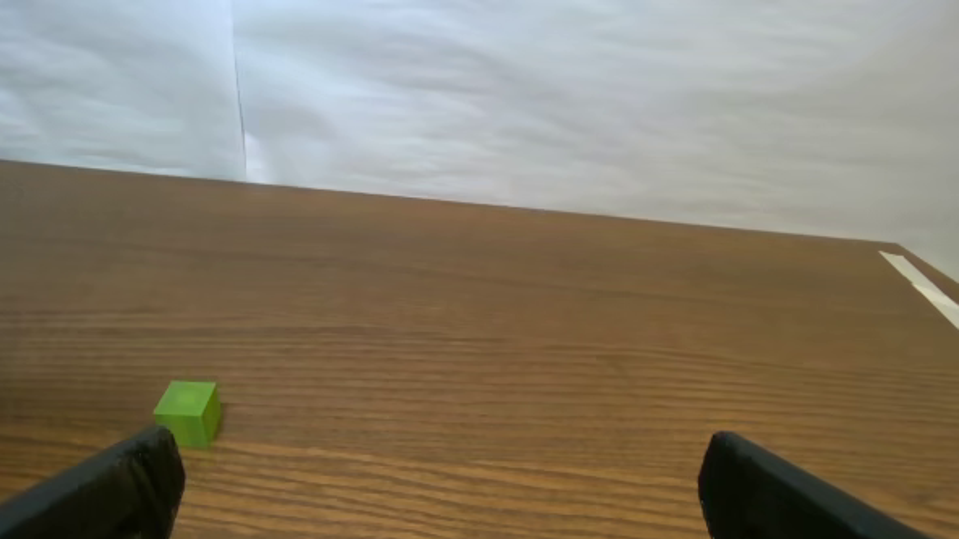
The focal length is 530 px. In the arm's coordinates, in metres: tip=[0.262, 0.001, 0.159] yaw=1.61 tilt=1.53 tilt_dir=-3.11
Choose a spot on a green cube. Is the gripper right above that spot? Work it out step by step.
Green cube: pixel (188, 411)
Going straight down, the gripper lands: below the image
Error right in the image ~ -0.132 m
Error up in the image ~ 0.150 m
Image right, in the arm's axes = (cos(yaw), sin(yaw)) = (cos(1.61), sin(1.61)) = (-0.039, 0.999)
Image up, in the arm's axes = (-sin(yaw), cos(yaw)) = (-0.999, -0.039)
Move = error right * image right + error up * image up = -0.132 * (-0.039, 0.999) + 0.150 * (-0.999, -0.039) = (-0.145, -0.138) m
Target = tip + move = (0.262, 0.001) + (-0.145, -0.138) = (0.117, -0.137) m
Distance to move = sqrt((-0.145)**2 + (-0.138)**2) = 0.200 m
Lined up (within 0.02 m)? 0.200 >= 0.02, so no
